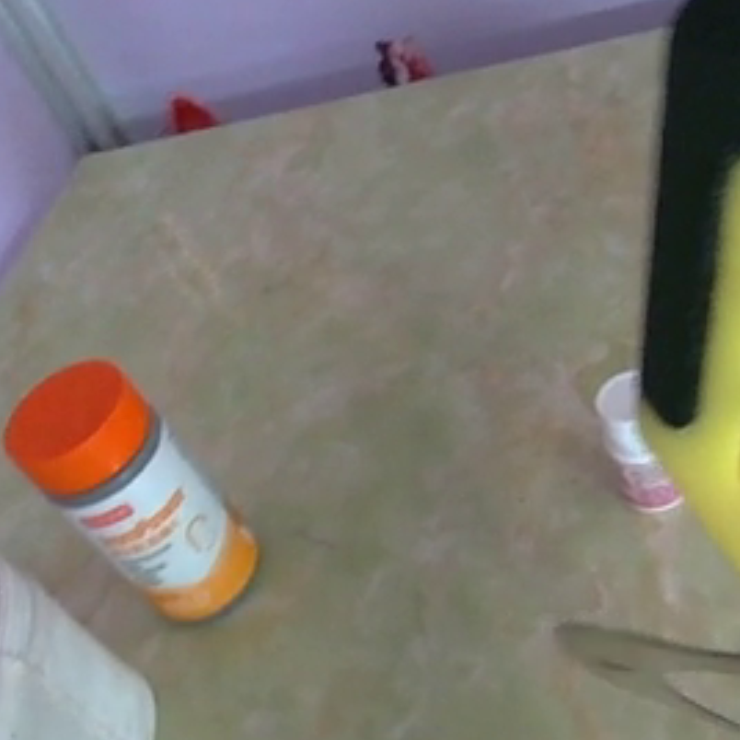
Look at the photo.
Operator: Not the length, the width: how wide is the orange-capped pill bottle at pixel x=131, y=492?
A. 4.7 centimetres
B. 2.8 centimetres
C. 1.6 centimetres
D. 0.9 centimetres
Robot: A
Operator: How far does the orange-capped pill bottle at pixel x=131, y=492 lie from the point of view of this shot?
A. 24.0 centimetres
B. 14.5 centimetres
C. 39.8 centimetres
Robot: C
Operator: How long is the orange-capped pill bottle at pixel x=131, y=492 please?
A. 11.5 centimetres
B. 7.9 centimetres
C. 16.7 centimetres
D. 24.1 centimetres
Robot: A
